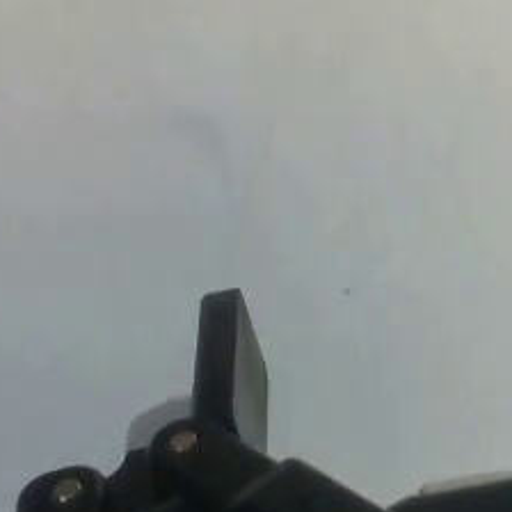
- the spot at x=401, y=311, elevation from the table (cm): 0.0
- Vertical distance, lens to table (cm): 47.4
